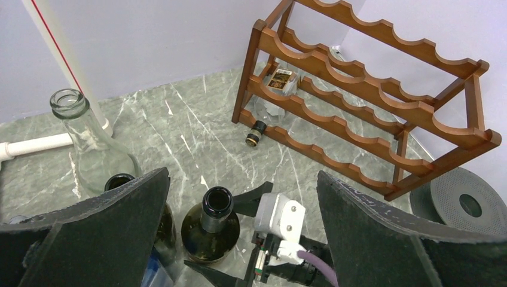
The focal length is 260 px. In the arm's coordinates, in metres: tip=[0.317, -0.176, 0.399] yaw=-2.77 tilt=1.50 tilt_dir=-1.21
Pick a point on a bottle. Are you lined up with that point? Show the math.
Bottle: at (210, 225)
Where the gripper would land, going straight down: (213, 251)
Offset right in the image ≈ -0.010 m
Offset up in the image ≈ 0.013 m
Image right, in the arm's axes = (cos(yaw), sin(yaw)) = (cos(-2.77), sin(-2.77)) = (-0.932, -0.363)
Image up, in the arm's axes = (-sin(yaw), cos(yaw)) = (0.363, -0.932)
Move = offset right · image right + offset up · image up = -0.010 · (-0.932, -0.363) + 0.013 · (0.363, -0.932) = (0.014, -0.008) m
Goal = tip + move = (0.317, -0.176) + (0.014, -0.008) = (0.331, -0.184) m
Length of the move = √(0.014² + (-0.008)²) = 0.016 m
Lined up (within 0.02 m)? 0.016 < 0.02, so yes
